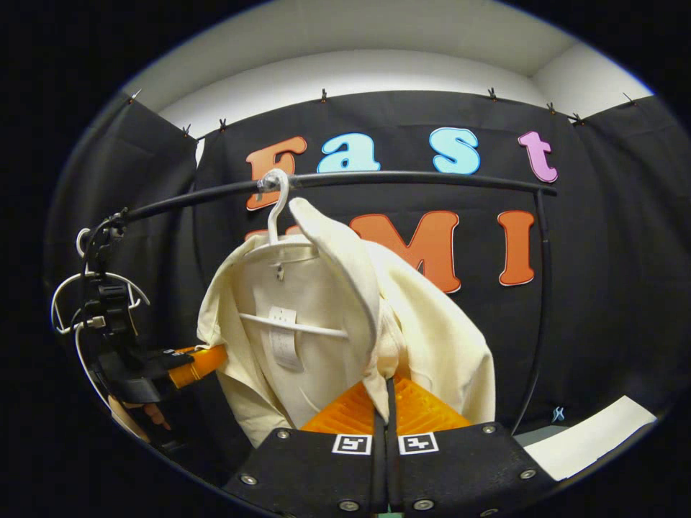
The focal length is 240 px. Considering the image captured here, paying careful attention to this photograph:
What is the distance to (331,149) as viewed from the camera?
84.1cm

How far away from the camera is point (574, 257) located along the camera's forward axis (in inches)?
23.92

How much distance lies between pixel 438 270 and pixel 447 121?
2.355ft

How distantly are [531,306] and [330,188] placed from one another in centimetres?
95.0

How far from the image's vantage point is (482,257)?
0.712m

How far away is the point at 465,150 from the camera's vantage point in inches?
28.20

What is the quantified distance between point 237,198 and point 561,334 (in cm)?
163.0

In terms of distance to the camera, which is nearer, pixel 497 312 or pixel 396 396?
pixel 396 396

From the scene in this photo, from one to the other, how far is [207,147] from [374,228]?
103.6cm

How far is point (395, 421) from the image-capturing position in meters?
0.077

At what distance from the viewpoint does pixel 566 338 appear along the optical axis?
61.2 cm

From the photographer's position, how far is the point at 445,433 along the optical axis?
5.7cm

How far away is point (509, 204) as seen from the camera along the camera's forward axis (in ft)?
2.235

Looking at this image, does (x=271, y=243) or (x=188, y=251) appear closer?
(x=271, y=243)

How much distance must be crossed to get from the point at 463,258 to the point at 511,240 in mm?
218

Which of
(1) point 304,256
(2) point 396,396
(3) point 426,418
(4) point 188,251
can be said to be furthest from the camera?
(4) point 188,251

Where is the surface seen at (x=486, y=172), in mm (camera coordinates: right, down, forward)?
(523, -387, 699)

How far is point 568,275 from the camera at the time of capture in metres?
0.617

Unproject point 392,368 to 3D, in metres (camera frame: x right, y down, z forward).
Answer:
(0.029, 0.082, 0.133)

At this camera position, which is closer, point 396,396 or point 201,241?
point 396,396

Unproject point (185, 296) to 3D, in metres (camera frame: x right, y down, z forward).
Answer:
(-0.729, 0.177, 0.832)

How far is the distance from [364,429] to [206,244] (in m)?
1.080

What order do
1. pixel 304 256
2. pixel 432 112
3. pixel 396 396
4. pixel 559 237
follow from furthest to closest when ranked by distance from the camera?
1. pixel 432 112
2. pixel 559 237
3. pixel 304 256
4. pixel 396 396
